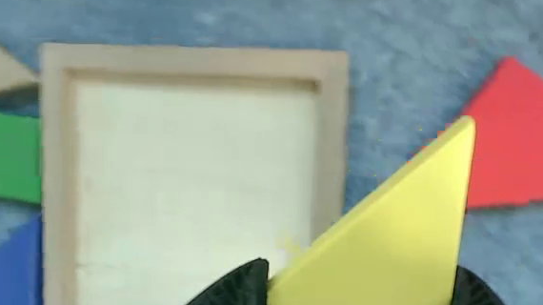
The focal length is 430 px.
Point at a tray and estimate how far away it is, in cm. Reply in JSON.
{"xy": [333, 153], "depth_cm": 15.5}
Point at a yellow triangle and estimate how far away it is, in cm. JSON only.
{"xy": [386, 296], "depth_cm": 10.9}
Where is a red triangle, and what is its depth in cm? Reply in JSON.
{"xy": [538, 153], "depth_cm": 14.4}
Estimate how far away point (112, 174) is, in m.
0.176
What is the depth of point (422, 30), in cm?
15.5
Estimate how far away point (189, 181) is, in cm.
17.1
